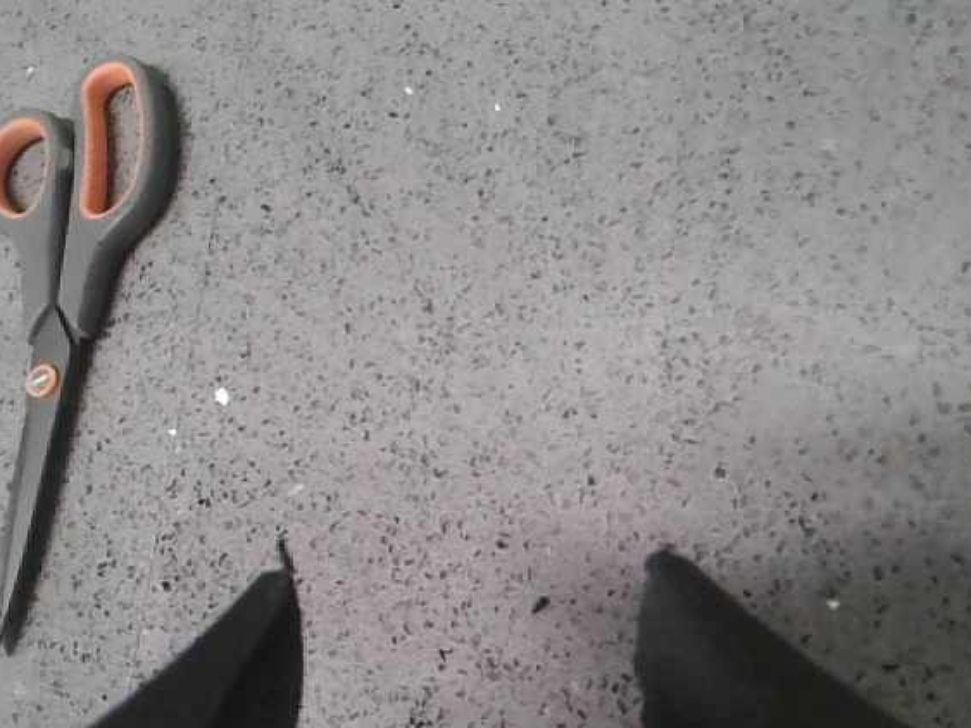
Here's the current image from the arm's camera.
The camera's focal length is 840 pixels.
Query: For a straight-on approach to the scissors at <68, 294>, what lateral and vertical repositioning does the gripper need first? No need to be exact.
Result: 0.13 metres left and 0.01 metres up
Query: How far is the scissors at <68, 294> from where the picture was taken? No need to be exact.
Result: 0.27 metres
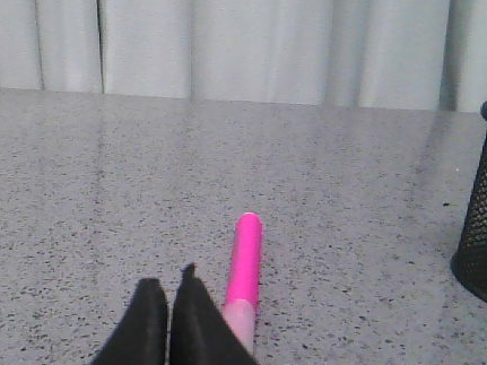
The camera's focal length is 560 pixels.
Query: How far is the pen at <244, 262> from where the picture was taken? No need to be exact.
Result: 0.30 metres
